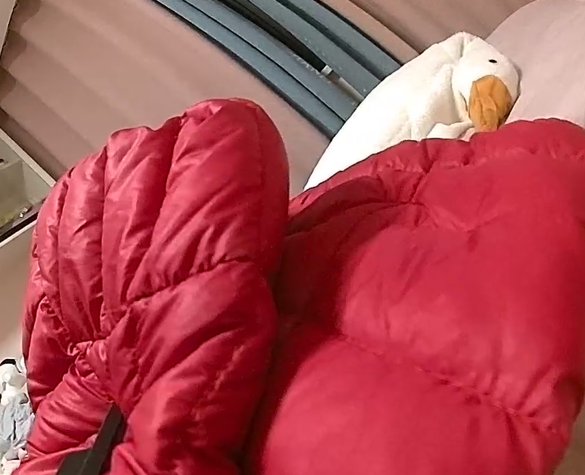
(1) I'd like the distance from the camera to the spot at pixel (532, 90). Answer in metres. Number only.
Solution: 0.580
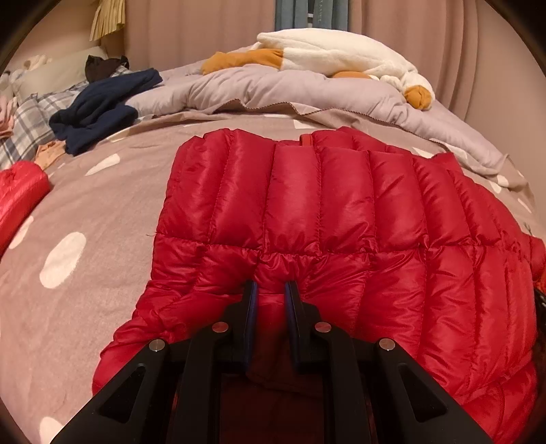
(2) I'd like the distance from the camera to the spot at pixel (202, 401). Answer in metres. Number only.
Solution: 0.040
